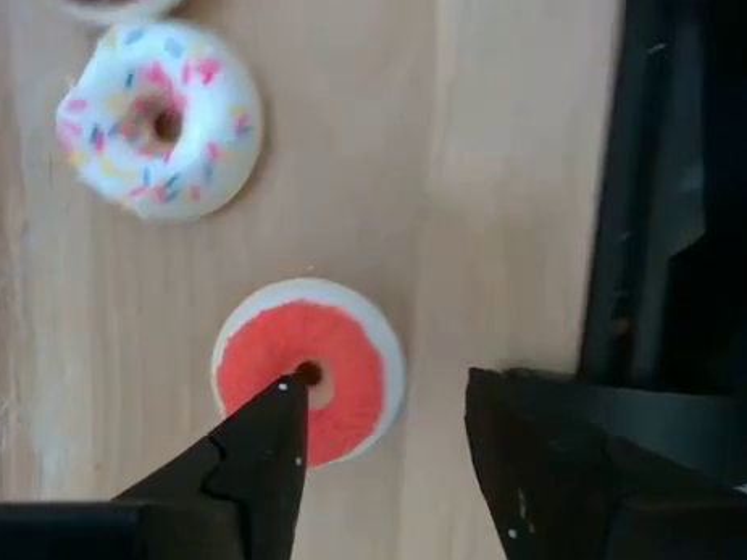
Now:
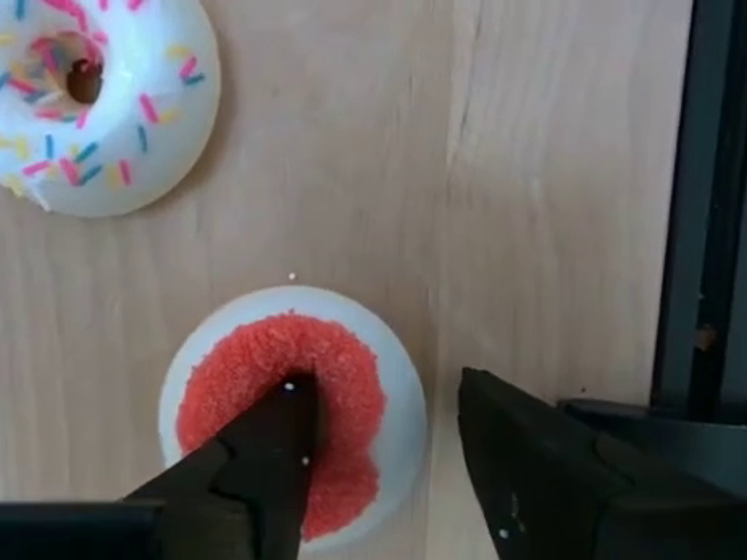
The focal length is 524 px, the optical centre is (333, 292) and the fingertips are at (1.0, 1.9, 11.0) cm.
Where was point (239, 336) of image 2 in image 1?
[262, 318]
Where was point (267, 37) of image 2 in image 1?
[298, 94]
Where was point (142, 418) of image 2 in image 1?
[197, 372]
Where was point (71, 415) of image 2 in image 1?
[145, 367]
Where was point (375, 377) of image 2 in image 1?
[364, 347]
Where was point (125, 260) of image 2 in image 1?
[190, 252]
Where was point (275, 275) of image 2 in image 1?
[298, 265]
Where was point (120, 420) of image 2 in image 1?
[181, 372]
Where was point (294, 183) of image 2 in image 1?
[313, 198]
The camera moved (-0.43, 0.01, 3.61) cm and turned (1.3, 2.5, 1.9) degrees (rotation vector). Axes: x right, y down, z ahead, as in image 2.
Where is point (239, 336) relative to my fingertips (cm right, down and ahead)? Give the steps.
In image 1: (262, 318)
Lens distortion: small, but there's too little parallax to triangulate reliably
Estimated depth ≈ 9.2 cm
Right of the camera = (x - centre x) · depth / focal length = (239 - 333) · 9.2 / 524 = -1.7 cm
Down from the camera = (y - centre y) · depth / focal length = (336 - 292) · 9.2 / 524 = 0.8 cm
Offset = (right, down, depth) - fingertips = (-1.7, 0.8, 9.2) - (1.0, 1.9, 11.0) = (-2.7, -1.1, -1.8) cm
Between the fingers? maybe
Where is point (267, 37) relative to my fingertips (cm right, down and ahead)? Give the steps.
In image 1: (298, 94)
Lens distortion: small
Corrected for the turn = (298, 94) rotated by (-1.3, -2.5, -1.9) degrees = (269, 108)
Shift in y = 108 - 37 = 71 px
Pixels from centre = 108 - 292 = -184 px
Depth = (focal length · move down - pixels from centre · move ahead) / shift = (524 · 0.01 - (-184) · 3.61) / 71 = (5.24 - (-664.24)) / 71 = 669.48 / 71 = 9.4 cm
Right of the camera = (x - centre x) · depth / focal length = (267 - 333) · 9.4 / 524 = -1.2 cm
Down from the camera = (y - centre y) · depth / focal length = (37 - 292) · 9.4 / 524 = -4.6 cm
Offset = (right, down, depth) - fingertips = (-1.2, -4.6, 9.4) - (1.0, 1.9, 11.0) = (-2.2, -6.5, -1.6) cm
Between the fingers? no
